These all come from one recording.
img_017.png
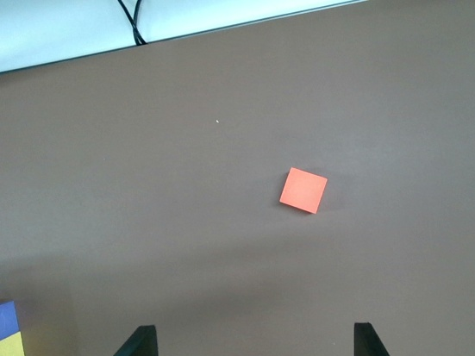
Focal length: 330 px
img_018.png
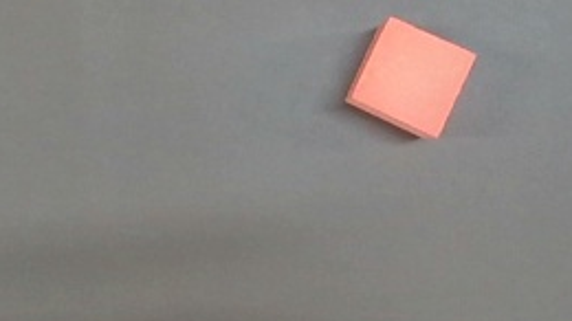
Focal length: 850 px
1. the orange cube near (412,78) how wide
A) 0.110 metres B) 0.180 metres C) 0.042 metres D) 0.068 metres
D) 0.068 metres
